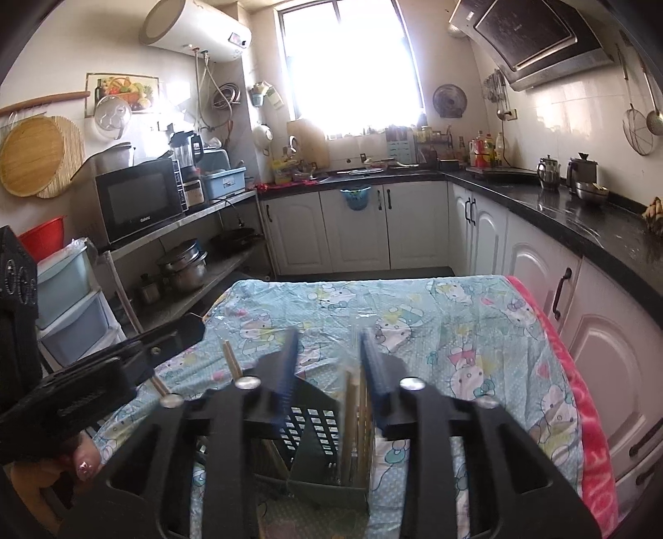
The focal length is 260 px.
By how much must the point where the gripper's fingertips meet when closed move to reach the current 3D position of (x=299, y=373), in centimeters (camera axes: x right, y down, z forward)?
(-4.8, 12.1, 24.6)

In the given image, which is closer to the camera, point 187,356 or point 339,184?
point 187,356

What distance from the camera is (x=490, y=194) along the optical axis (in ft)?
2.402

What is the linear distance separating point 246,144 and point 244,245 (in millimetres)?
851

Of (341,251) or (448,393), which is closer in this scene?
(448,393)

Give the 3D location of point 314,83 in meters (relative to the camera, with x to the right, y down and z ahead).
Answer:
(-0.129, -1.664, 1.786)

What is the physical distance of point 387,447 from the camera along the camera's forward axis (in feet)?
0.805

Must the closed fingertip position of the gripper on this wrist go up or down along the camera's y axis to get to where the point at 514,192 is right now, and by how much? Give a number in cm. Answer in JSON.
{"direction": "up", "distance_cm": 30.6}

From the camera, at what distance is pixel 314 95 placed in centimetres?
183.7

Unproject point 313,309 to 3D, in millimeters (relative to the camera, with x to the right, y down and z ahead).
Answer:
(-35, 81, 552)

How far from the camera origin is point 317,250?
1.758 meters

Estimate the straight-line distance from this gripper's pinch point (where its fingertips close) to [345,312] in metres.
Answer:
0.395

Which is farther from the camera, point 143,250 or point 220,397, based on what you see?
point 143,250

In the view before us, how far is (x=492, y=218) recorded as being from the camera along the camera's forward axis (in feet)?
2.625

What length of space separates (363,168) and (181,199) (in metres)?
1.401

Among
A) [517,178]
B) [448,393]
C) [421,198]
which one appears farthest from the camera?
[421,198]

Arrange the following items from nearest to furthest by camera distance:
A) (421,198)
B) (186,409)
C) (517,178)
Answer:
(186,409)
(517,178)
(421,198)

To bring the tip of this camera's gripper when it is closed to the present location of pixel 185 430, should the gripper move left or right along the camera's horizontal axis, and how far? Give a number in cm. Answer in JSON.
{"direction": "left", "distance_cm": 4.4}

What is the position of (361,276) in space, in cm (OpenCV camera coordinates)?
(21.8, 3.0, 174.5)

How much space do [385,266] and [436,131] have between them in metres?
1.154

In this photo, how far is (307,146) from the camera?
1.924m

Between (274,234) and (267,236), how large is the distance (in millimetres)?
49

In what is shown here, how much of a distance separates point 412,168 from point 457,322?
1.504 meters

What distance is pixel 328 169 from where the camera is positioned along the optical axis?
199.7 cm

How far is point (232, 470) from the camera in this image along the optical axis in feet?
0.137

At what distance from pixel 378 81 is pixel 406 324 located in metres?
2.123

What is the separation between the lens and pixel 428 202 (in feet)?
4.752
